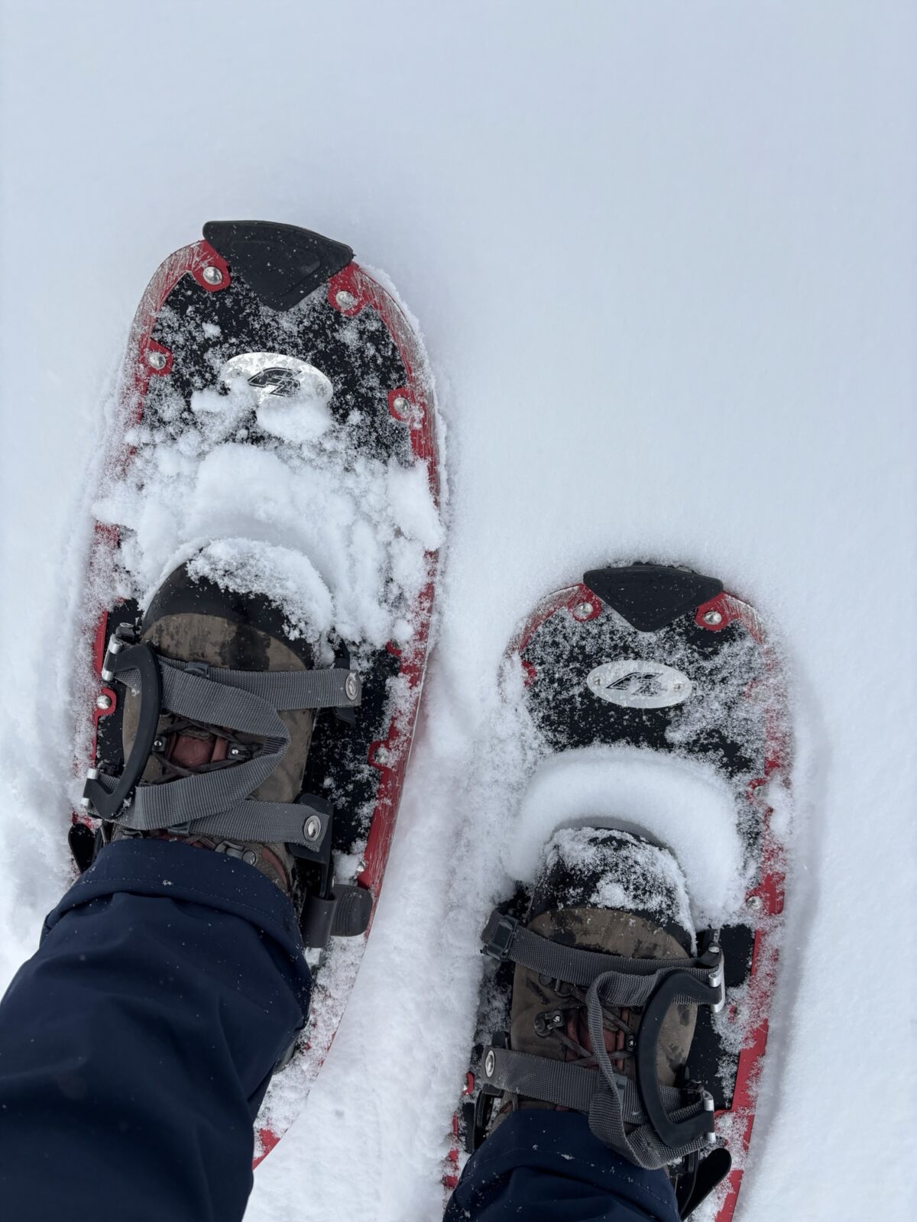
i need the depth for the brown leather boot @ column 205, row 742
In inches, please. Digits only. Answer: 25.6
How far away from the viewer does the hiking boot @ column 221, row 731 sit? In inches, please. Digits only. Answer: 25.7
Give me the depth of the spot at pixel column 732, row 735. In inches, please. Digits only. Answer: 27.8
